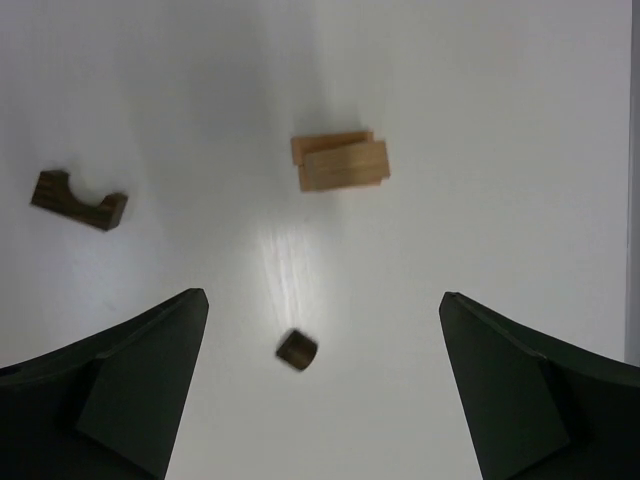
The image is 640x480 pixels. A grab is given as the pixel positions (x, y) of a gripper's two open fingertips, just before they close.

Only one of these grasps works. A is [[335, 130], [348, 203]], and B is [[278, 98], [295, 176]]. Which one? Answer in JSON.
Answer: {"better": "A", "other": "slips"}

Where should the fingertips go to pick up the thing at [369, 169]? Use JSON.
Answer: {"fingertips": [[336, 128], [355, 203]]}

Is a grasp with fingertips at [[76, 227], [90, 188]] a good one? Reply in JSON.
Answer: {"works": true}

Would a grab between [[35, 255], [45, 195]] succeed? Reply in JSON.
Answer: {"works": false, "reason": "finger_hits_object"}

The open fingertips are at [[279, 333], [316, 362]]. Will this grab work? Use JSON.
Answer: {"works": true}

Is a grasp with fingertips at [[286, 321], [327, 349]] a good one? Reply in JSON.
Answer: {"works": false, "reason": "slips"}

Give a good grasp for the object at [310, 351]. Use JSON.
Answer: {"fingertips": [[275, 336], [318, 362]]}

